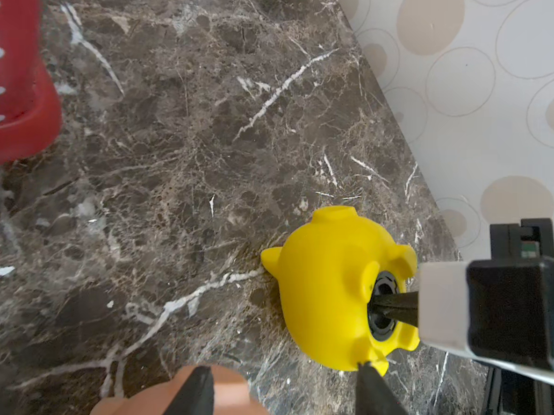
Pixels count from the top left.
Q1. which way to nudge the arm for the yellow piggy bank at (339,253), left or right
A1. The yellow piggy bank at (339,253)? right.

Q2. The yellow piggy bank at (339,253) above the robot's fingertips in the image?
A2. Yes.

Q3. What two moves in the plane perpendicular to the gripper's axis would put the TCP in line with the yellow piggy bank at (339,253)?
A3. The gripper should go 1.5 in right and 1.5 in down.

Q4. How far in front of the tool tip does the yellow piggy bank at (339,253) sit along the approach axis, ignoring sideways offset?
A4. I'd say 4.6 in.

